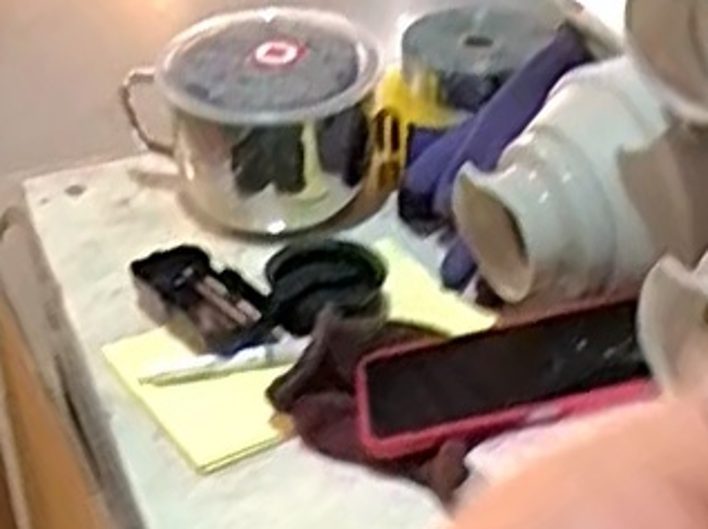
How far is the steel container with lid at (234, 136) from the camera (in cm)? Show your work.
Edges: (120, 107), (374, 107)
Real span ≈ 17.5 cm
Span in pixels = 374 − 120 = 254 px
Focal length ≈ 1320 px
Distance = focal length × real span / span in pixels = 1320 × 17.5 / 254 = 90.9 cm
